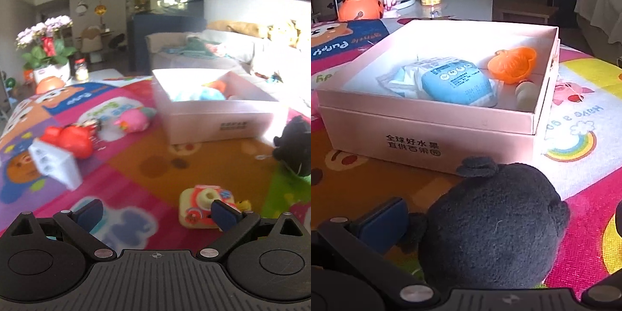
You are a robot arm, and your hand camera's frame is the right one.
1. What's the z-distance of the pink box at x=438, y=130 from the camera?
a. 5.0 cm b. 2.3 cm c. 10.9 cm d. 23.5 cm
d
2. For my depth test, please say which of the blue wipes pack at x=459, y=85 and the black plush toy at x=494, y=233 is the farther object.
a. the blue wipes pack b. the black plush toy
a
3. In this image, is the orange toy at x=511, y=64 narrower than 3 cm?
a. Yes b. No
b
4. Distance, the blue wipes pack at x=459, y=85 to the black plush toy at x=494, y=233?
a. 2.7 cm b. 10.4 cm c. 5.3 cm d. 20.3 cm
d
